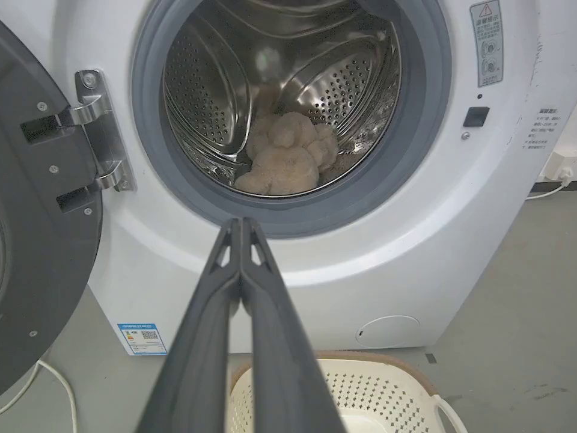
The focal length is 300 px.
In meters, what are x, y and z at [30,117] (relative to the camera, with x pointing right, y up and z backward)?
(-0.216, 0.083, -0.213)

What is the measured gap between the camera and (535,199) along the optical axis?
3.519ft

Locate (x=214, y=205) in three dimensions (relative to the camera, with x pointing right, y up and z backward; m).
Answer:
(-0.100, 0.014, -0.380)

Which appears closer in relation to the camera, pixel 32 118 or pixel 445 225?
pixel 32 118

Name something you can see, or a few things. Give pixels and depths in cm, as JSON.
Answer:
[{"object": "plush laundry", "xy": [290, 158], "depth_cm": 59.8}]

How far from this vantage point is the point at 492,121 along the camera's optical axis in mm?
348

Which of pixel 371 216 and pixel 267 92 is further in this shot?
pixel 267 92

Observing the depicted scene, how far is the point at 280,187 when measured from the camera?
59.5 centimetres

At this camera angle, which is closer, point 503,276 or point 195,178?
point 195,178

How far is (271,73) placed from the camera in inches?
25.37

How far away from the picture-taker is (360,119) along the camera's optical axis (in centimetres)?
70.4

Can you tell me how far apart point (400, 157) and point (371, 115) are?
0.36m

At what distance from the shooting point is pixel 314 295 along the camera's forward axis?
0.47 metres

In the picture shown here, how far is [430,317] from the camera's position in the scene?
1.795ft

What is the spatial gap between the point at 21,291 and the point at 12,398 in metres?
0.44

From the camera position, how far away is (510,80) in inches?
12.64

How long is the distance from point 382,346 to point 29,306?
1.891 feet

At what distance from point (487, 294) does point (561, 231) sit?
0.41 meters
